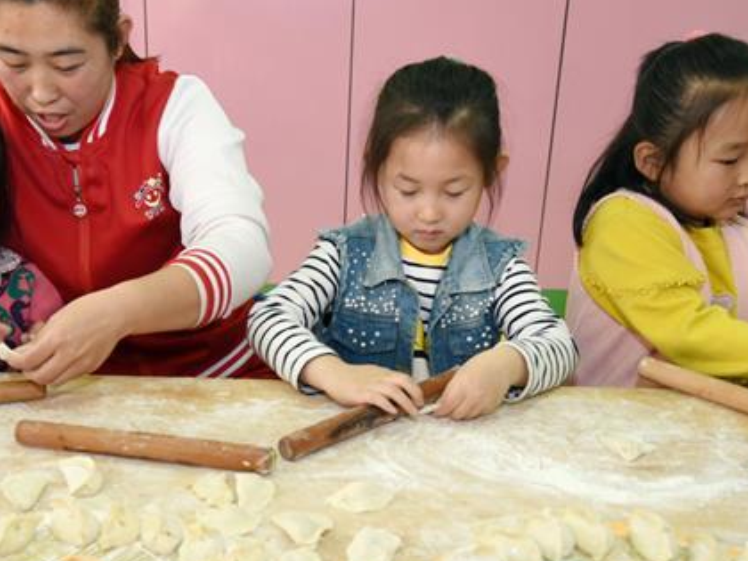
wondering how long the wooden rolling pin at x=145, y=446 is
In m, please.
Around 0.252 metres.
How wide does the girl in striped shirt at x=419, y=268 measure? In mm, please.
Around 318 millimetres.
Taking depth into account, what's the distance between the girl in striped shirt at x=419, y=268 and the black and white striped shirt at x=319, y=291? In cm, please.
Around 13.3 centimetres.
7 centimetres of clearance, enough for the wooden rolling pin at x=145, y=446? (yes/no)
Yes.
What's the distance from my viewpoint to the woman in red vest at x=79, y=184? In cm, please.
Around 133.5 centimetres.
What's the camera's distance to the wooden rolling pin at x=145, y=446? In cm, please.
Around 101.0 centimetres.
